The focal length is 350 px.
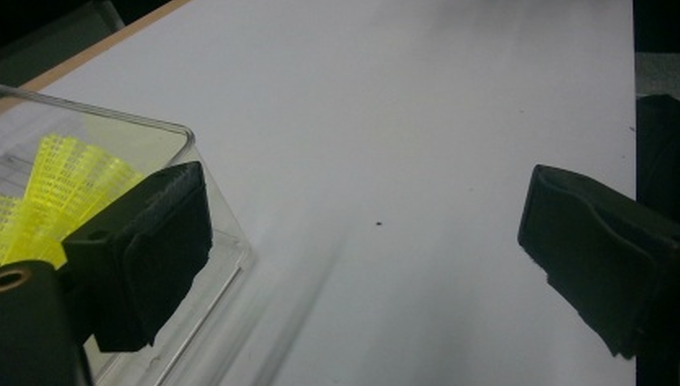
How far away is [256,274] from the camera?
177 millimetres

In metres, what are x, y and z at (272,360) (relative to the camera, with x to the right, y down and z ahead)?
(-0.028, 0.070, 0.147)

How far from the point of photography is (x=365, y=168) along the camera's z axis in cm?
21.6

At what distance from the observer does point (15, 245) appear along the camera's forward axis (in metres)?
0.142

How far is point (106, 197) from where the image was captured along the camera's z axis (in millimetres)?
156

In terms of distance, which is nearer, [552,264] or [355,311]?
[552,264]

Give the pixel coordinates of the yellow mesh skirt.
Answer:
(65, 173)

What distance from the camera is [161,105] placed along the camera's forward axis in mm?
304

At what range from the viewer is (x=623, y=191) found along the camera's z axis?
0.179 m

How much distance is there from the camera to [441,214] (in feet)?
0.608

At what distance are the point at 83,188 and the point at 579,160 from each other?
0.253 metres

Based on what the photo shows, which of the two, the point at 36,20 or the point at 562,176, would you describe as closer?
the point at 562,176

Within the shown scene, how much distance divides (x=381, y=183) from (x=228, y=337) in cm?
11.3

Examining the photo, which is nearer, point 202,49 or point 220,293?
point 220,293

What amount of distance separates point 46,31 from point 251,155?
1.694m

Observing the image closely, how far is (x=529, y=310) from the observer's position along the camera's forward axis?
0.479 ft

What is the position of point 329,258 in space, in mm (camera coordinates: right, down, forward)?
(-5, 33, 177)

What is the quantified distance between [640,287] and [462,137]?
17.1 centimetres
